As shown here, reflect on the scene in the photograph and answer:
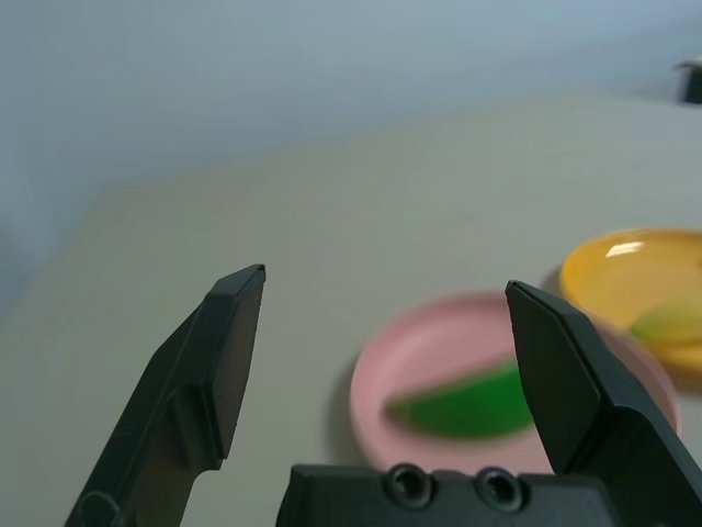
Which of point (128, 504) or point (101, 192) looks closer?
point (128, 504)

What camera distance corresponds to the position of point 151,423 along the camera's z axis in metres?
0.071

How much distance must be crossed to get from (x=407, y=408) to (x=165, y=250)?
1.435 ft

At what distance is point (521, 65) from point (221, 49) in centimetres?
57.5

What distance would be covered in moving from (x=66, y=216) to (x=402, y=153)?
0.636m

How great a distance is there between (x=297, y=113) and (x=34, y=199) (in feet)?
1.646

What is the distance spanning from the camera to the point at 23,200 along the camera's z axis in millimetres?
753

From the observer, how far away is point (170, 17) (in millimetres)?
715

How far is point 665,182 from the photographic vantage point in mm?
464

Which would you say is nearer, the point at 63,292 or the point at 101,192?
the point at 63,292

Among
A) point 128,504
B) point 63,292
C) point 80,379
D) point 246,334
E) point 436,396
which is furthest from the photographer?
point 63,292

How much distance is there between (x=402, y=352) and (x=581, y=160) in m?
0.398

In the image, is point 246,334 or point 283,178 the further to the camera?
point 283,178

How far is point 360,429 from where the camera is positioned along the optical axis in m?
0.261

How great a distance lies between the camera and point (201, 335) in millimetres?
90

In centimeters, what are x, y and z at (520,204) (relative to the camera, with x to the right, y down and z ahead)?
(19.5, -7.0, 49.7)

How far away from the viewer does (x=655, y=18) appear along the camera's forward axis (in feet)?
2.825

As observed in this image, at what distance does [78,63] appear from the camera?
71.5 cm

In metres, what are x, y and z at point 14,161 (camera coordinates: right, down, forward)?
(-0.579, -0.179, 0.741)

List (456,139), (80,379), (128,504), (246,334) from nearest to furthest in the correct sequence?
(128,504), (246,334), (80,379), (456,139)

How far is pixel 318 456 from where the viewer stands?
10.69 inches

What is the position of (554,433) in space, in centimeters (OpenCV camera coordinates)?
(4.5, 3.7, 9.6)

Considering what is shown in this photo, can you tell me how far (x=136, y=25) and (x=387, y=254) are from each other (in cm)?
60.2
